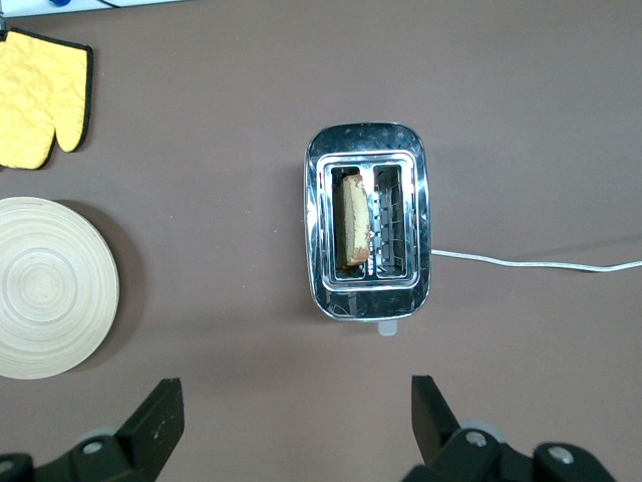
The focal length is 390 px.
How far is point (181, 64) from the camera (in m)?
0.67
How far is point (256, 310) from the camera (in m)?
0.67
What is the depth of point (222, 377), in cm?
67.2
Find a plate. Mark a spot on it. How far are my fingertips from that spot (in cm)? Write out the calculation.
Where the fingertips would meet: at (297, 384), depth ≈ 16.4 cm
Plate: at (58, 275), depth ≈ 66.2 cm
Forward = object depth − fingertip depth = 66.2 − 16.4 = 49.8 cm
Right of the fingertips ≈ -44.5 cm
Down from the fingertips ≈ -0.3 cm
Straight-line distance = √(forward² + right² + down²) = √(49.8² + (-44.5)² + (-0.3)²) = 66.8 cm
